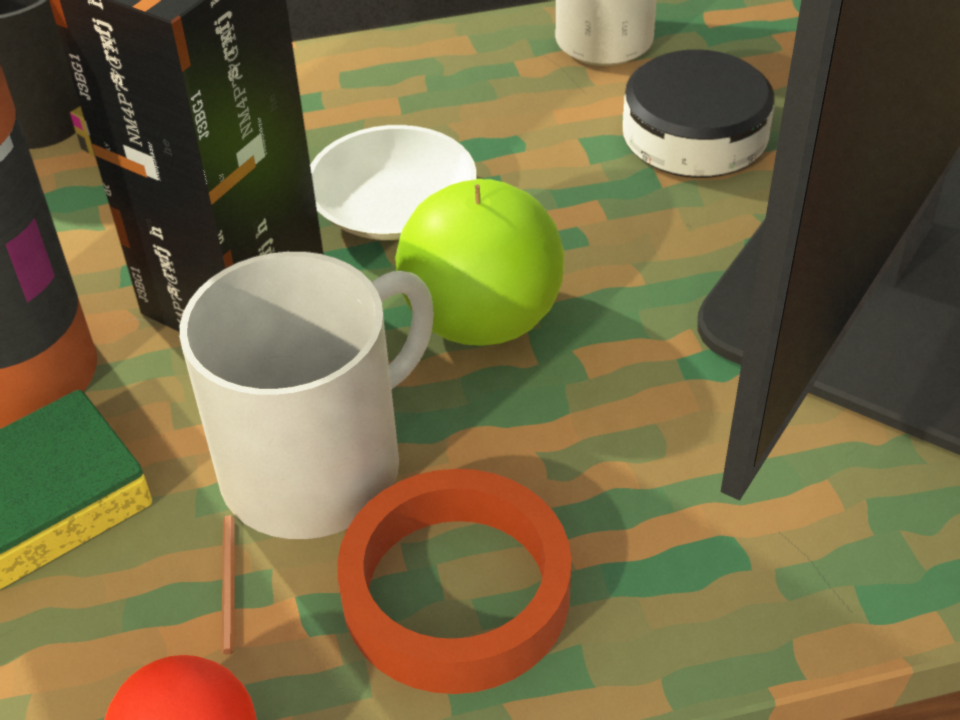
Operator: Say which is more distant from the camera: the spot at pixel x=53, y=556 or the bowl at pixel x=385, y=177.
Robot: bowl at pixel x=385, y=177
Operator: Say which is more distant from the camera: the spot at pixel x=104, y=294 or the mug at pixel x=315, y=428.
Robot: spot at pixel x=104, y=294
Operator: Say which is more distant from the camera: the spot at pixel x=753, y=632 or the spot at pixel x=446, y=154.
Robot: spot at pixel x=446, y=154
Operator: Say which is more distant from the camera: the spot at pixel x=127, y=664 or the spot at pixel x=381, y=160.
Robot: spot at pixel x=381, y=160
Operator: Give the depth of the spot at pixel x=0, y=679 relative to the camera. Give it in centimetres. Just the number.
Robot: 56.0
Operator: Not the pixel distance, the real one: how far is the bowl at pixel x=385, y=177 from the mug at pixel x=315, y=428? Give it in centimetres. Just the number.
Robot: 25.7
